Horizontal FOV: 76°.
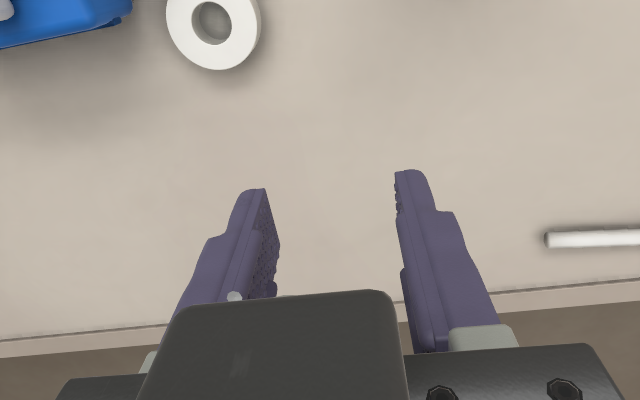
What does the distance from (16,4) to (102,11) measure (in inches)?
1.79

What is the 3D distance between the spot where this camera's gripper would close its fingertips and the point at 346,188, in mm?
217

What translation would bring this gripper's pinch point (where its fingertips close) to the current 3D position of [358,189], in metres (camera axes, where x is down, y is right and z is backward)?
(-0.014, 0.030, -0.216)

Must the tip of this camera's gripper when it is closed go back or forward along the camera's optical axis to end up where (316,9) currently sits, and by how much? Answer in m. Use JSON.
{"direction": "forward", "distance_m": 0.136}

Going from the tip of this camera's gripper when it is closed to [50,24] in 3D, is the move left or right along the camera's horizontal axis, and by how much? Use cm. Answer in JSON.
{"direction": "left", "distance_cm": 16.7}

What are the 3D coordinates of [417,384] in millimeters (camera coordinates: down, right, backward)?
(30, 16, -66)

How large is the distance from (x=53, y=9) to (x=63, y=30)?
12 mm

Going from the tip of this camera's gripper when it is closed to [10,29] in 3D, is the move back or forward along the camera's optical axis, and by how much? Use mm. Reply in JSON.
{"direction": "forward", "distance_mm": 90}

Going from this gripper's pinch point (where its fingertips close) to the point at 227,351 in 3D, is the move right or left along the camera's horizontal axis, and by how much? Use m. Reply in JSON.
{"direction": "left", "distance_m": 0.017}

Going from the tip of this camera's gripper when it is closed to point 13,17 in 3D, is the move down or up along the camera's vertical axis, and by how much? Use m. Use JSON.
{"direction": "up", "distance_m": 0.113}

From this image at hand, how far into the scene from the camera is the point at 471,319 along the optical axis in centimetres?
8.6

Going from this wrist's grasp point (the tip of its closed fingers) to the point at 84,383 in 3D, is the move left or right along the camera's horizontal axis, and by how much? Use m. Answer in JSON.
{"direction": "left", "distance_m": 0.050}

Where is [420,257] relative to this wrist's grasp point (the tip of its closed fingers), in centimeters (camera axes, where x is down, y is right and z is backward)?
(1.1, 2.1, 5.2)

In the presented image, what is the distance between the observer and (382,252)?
1.355 ft

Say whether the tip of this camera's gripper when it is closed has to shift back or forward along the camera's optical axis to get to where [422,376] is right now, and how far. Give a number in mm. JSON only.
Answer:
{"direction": "back", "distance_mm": 91}

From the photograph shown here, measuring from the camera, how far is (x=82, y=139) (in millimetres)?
359

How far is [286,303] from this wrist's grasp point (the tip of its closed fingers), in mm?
104

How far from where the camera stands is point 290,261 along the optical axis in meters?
0.42

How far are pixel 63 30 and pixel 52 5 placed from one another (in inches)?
0.57

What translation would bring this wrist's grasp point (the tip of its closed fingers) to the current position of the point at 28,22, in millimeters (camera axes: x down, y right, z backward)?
(-111, -181, -87)
